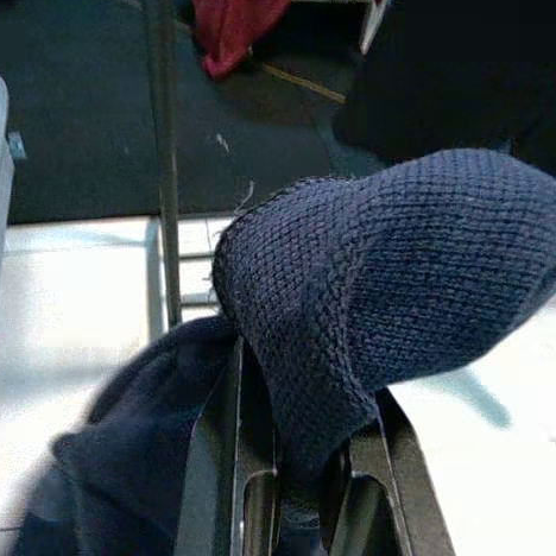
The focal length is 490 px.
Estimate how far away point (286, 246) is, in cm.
7.4
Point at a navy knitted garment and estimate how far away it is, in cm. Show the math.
Location: (380, 279)
Opposite edges: (260, 361), (525, 164)
Size in the image = √((525 - 260)² + (361 - 164)²) = 330 px
Physical size ≈ 4.7 cm
Depth = focal length · physical size / size in the image = 490 · 4.7 / 330 = 7.0 cm
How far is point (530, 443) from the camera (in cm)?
88.5
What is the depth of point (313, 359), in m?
0.07
